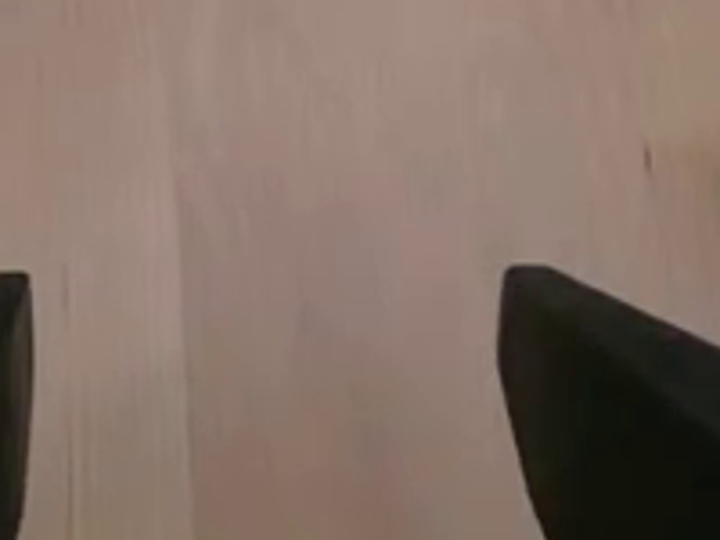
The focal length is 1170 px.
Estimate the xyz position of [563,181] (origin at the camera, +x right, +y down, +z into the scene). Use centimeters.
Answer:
(3.0, -1.4, 18.5)

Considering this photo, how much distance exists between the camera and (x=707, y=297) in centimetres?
18.5

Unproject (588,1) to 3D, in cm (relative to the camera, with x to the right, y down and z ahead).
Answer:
(3.6, -4.3, 19.0)

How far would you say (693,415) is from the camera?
8.1 centimetres

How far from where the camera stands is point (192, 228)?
0.583 feet

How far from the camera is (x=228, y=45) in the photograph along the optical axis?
18.3cm

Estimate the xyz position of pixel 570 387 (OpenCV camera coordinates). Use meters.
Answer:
(0.016, 0.009, 0.096)

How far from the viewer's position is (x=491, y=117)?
0.185 metres

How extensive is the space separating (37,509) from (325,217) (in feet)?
0.199

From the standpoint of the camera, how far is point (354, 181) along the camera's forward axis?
18.2cm

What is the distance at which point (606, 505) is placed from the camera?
0.092 meters

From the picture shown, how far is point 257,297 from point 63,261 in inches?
1.19

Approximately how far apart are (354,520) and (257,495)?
1.4 cm

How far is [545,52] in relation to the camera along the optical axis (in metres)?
0.188

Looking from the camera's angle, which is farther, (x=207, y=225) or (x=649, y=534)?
(x=207, y=225)

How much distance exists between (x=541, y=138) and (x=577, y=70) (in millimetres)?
13

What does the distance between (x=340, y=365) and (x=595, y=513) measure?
8.6 centimetres

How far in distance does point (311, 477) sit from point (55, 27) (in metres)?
0.080

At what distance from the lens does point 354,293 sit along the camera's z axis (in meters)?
0.179

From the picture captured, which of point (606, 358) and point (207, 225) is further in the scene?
point (207, 225)
